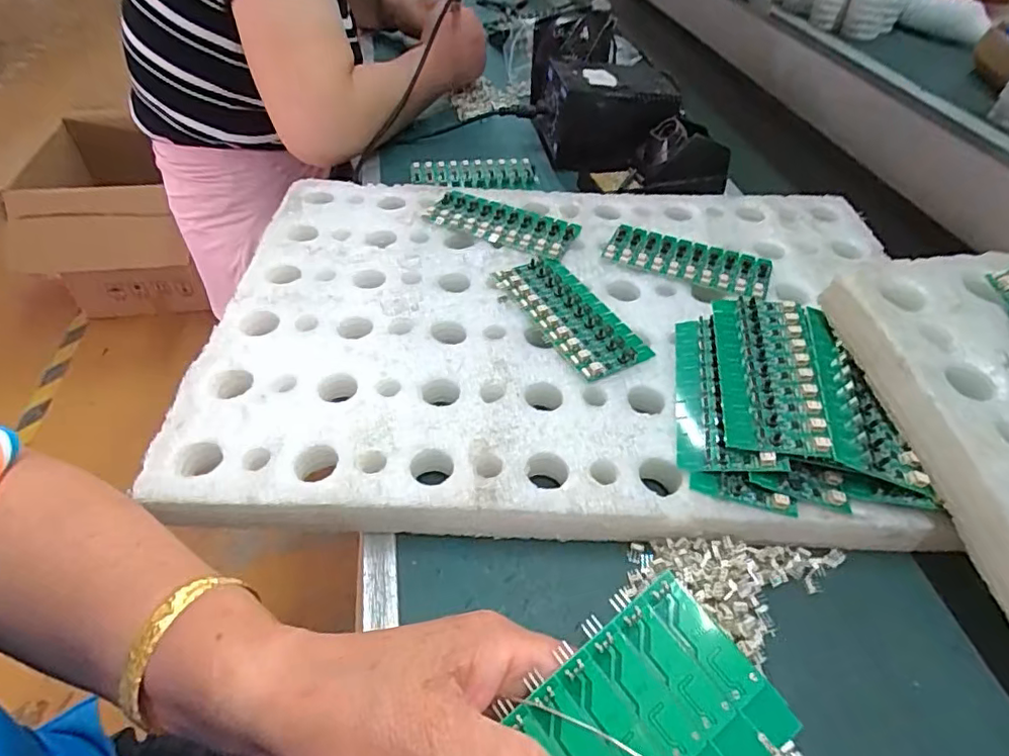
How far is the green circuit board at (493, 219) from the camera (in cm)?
52.5
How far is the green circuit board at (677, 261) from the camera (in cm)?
49.9
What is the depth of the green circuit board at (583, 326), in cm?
44.1
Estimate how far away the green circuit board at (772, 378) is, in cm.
37.6
